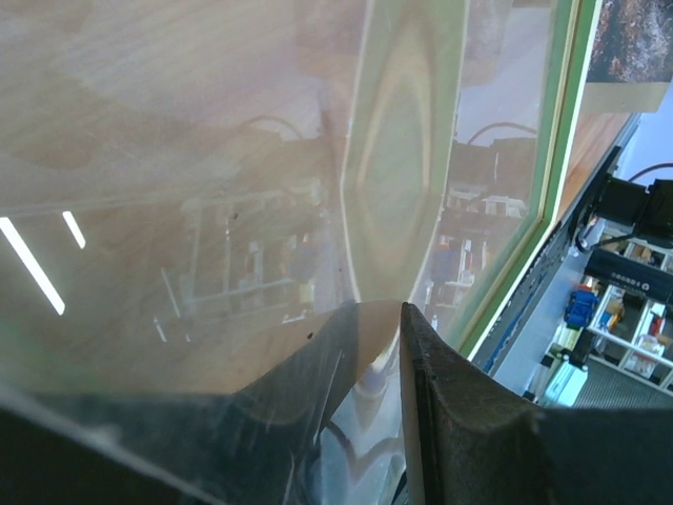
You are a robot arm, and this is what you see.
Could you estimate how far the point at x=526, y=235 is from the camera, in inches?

Somewhere near 14.8 inches.

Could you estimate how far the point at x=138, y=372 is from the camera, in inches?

Somewhere near 4.8 inches.

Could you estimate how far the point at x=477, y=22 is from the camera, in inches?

Somewhere near 7.5 inches.

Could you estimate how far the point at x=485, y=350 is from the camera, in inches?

Somewhere near 17.8 inches.

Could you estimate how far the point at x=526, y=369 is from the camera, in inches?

Somewhere near 30.0 inches.

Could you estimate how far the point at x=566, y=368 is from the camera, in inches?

Somewhere near 132.4 inches.

